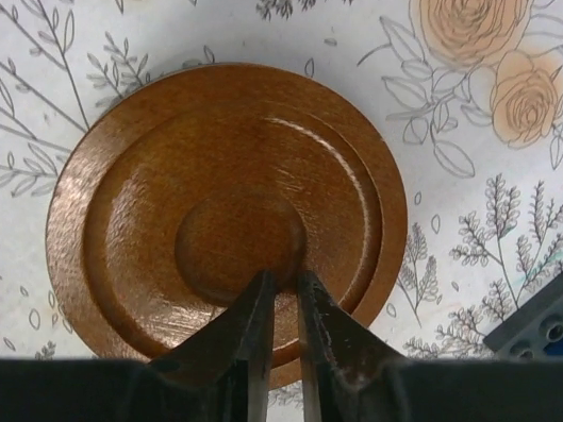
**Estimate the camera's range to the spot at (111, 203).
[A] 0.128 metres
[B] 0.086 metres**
A

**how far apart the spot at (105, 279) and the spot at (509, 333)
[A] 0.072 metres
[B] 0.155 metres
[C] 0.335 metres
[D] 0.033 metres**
B

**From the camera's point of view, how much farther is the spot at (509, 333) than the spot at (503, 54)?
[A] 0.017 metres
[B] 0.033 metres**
B

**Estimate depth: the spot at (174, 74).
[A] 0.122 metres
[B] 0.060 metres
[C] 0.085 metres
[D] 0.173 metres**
A

